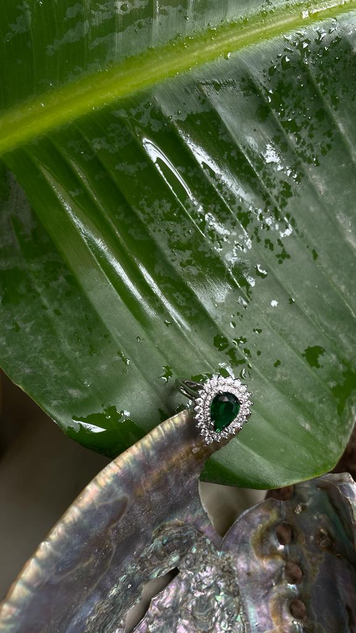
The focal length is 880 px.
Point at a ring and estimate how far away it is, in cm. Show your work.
Position in the image: (218, 405)
Opposite edges: (177, 378), (242, 426)
Size in pixels = sqrt((242 - 177)^2 + (426 - 378)^2) = 81 px
Physical size: about 1.9 cm
Distance = focal length * physical size / size in pixels = 880 * 1.9 / 81 = 20.6 cm
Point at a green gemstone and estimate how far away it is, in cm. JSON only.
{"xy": [224, 410], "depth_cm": 20.9}
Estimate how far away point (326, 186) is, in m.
0.230
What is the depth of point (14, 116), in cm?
20.7
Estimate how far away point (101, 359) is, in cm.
21.6
